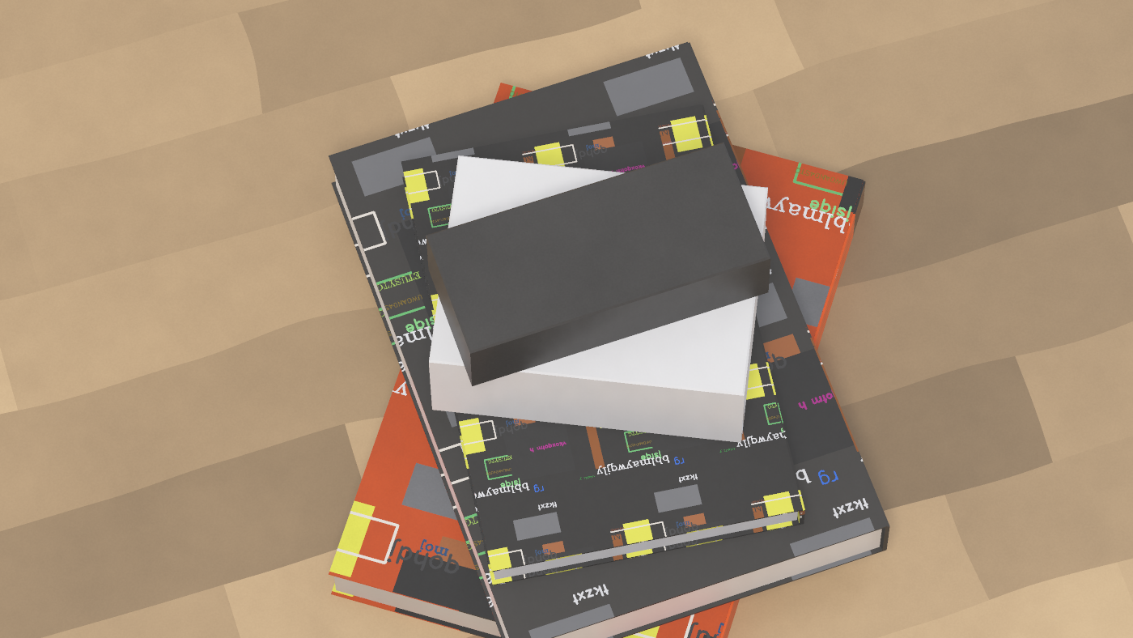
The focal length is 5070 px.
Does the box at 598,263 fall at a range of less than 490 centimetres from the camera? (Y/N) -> Y.
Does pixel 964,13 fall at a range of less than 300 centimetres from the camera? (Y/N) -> Y.
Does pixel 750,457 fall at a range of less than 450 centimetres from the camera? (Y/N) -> Y.
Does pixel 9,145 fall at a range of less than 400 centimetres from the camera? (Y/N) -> Y.
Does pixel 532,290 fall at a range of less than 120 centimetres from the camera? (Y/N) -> N.
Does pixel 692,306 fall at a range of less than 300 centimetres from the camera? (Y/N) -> Y.
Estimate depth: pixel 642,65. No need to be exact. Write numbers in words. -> Two hundred twenty-two centimetres.
